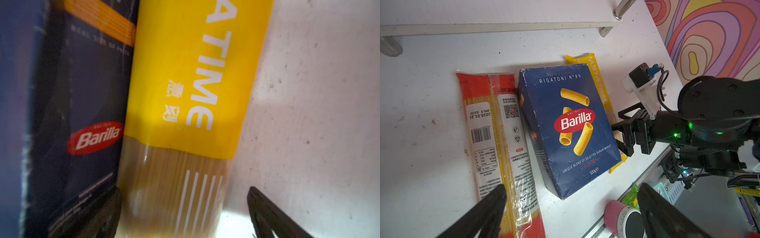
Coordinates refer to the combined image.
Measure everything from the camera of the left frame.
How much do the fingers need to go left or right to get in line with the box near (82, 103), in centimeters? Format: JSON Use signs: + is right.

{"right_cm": -4.7}

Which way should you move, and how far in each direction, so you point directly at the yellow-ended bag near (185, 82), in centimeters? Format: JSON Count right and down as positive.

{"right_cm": 0.3, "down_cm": -7.0}

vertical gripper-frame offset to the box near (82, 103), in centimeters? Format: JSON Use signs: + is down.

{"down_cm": -6.5}

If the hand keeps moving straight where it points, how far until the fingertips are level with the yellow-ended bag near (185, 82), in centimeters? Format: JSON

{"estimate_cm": 1.8}

